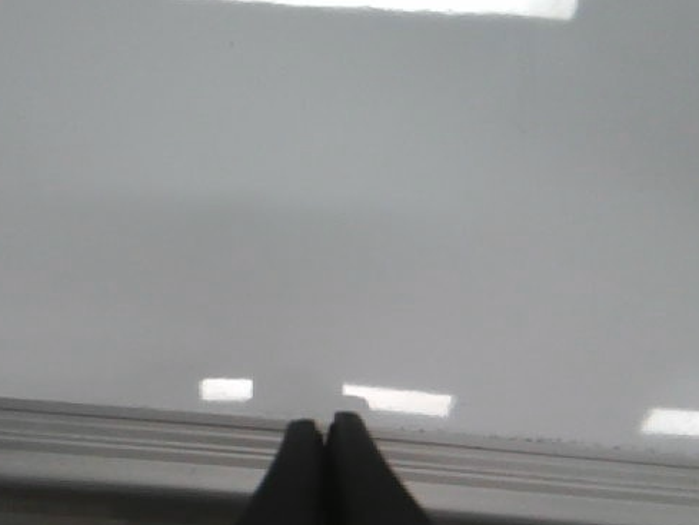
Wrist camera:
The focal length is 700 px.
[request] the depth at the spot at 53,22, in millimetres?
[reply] Estimated at 180 millimetres.
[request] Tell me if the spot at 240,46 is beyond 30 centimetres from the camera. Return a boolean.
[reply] False
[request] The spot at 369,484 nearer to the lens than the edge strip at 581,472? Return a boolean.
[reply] True
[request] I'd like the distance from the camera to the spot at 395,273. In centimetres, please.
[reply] I'd say 18.3 centimetres.
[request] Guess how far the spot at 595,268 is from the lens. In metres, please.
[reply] 0.188 metres from the camera.
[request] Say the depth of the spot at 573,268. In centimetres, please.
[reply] About 18.7 centimetres.
